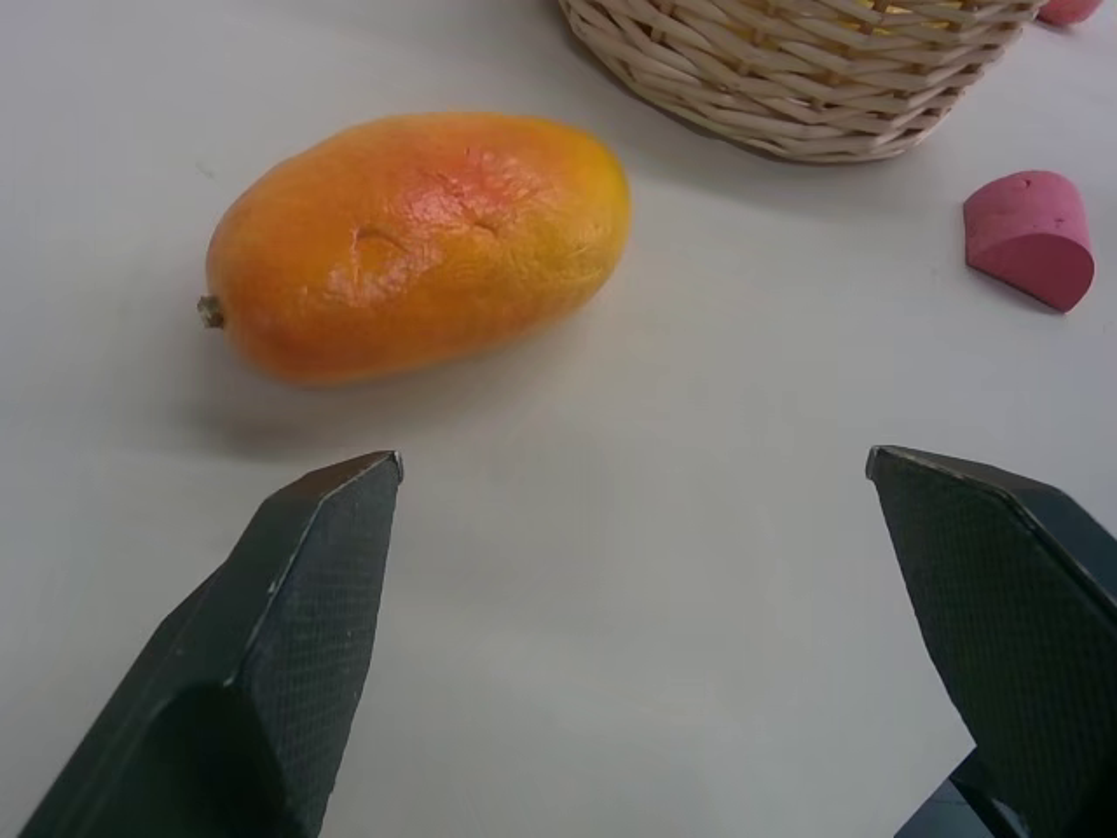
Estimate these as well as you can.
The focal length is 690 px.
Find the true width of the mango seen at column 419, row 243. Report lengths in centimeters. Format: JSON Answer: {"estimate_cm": 5.3}
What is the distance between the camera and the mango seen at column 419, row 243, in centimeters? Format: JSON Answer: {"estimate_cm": 13.0}
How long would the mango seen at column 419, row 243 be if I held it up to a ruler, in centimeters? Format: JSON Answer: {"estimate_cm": 9.5}
